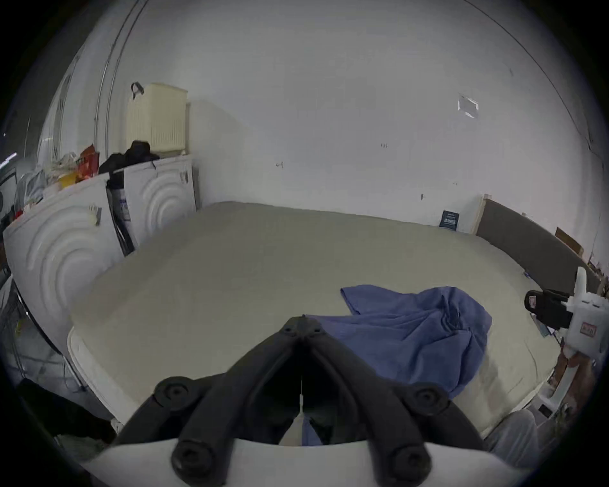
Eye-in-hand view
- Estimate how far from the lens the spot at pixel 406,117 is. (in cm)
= 83.4
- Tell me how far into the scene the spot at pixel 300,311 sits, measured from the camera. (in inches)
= 15.5
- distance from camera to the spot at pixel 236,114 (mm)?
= 930
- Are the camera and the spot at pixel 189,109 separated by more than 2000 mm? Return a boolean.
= False
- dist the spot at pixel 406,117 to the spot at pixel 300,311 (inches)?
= 48.1
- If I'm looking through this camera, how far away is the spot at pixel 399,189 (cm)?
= 105.4
